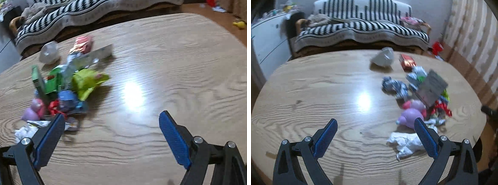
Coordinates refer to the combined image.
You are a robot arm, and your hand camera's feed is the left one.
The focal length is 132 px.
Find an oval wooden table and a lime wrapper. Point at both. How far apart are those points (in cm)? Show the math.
Oval wooden table: at (197, 67), depth: about 24.7 cm
Lime wrapper: at (88, 82), depth: about 26.2 cm
Difference across the image: about 24.0 cm
Depth difference = 26.2 - 24.7 = 1.5 cm
Straight-line distance = sqrt(difference across the image^2 + depth difference^2) = sqrt(24.0^2 + 1.5^2) = 24.0 cm
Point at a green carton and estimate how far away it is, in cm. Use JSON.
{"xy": [51, 81], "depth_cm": 27.1}
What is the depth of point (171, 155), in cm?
15.7
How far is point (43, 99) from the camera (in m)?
0.253
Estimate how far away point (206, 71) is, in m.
0.232
